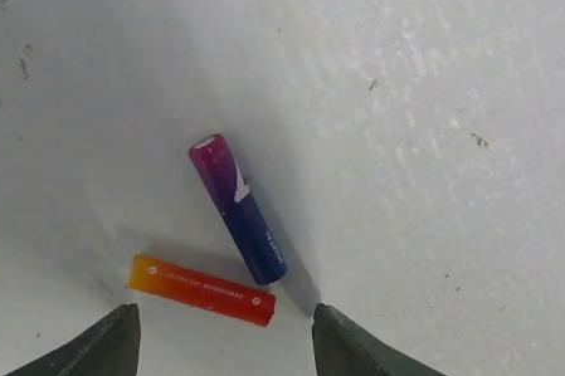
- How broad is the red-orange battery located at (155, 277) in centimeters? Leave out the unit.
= 1.0
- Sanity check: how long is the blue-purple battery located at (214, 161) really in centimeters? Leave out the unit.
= 4.5
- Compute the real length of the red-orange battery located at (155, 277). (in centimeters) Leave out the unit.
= 4.3
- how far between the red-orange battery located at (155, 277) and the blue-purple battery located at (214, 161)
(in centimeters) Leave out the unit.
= 3.9
